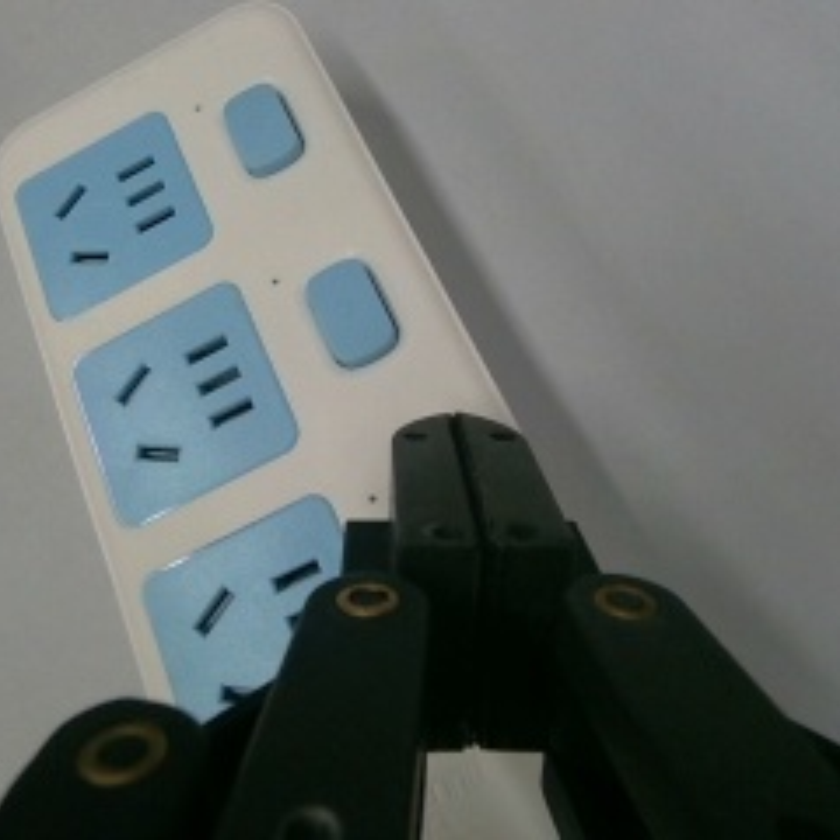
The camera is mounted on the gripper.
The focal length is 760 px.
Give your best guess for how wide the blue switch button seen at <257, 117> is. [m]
0.011 metres
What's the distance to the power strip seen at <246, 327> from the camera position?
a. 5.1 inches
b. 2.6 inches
a
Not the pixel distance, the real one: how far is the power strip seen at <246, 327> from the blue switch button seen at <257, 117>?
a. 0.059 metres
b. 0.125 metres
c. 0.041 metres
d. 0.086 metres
c
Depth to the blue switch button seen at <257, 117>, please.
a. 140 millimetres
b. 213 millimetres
a
